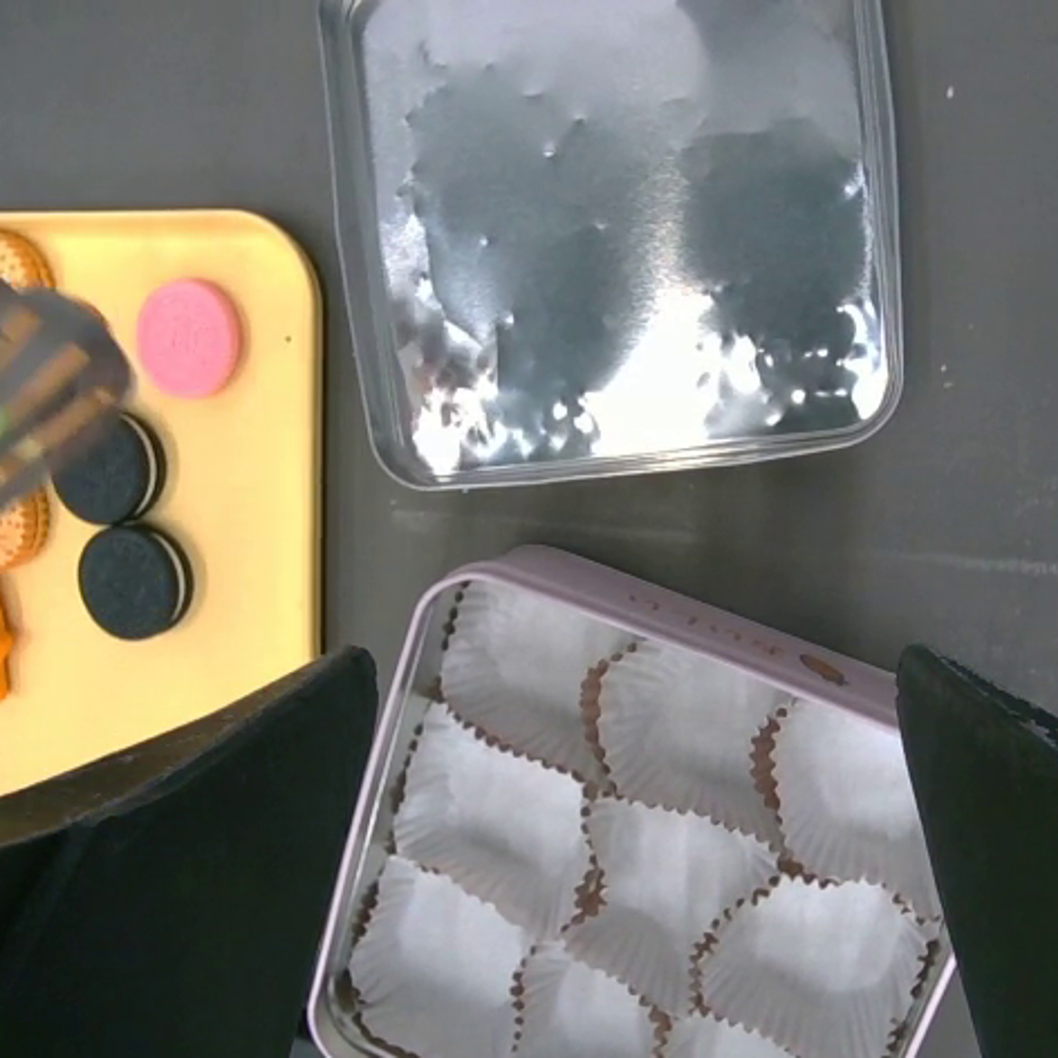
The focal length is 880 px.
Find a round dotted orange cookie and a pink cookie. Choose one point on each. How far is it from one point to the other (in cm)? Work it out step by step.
Round dotted orange cookie: at (7, 539), depth ≈ 35.4 cm
Pink cookie: at (191, 335), depth ≈ 32.9 cm
Difference in the image plane ≈ 11.7 cm
Depth difference = 35.4 - 32.9 = 2.5 cm
Total distance = √(difference in the image plane² + depth difference²) = √(11.7² + 2.5²) = 12.0 cm
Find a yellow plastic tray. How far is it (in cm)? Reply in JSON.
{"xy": [90, 695], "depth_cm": 36.6}
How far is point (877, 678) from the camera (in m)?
0.279
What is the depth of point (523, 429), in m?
0.311
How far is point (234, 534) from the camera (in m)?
0.340
